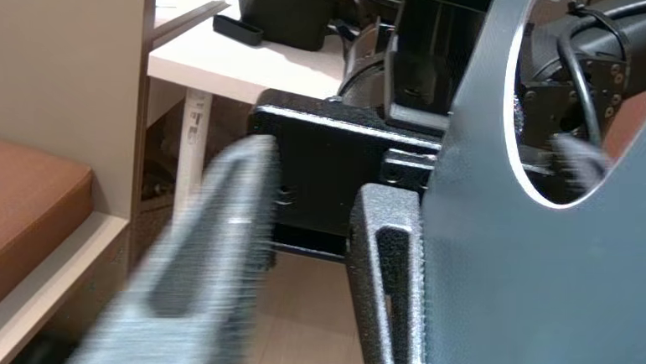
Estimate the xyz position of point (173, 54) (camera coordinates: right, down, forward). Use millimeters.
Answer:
(-215, -184, 796)

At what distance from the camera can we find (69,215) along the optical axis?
84.7 centimetres

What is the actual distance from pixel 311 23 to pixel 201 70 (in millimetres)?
252

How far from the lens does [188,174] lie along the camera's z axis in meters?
0.91

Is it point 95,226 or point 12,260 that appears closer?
point 12,260

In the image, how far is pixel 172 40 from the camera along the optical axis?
2.732ft

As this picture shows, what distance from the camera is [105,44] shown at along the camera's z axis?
2.529 ft

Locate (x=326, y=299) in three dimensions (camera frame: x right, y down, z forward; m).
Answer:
(0.011, 0.313, 1.457)

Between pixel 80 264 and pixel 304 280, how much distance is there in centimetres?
75.6

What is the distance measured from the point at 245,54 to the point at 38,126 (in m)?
0.33

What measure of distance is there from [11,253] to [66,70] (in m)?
0.26

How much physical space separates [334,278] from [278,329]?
0.26 m

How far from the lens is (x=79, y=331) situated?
1.08 metres

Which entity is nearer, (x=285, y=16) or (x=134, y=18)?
(x=134, y=18)

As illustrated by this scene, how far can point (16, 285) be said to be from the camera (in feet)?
2.49

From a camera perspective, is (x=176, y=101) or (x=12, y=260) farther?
(x=176, y=101)

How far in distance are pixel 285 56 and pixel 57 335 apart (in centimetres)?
70.3

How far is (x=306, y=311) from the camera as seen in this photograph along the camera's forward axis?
1.41 m

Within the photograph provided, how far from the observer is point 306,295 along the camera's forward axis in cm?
145.5

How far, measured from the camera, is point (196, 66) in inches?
30.87

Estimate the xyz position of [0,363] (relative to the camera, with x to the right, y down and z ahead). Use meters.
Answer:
(-0.382, 0.215, 0.673)
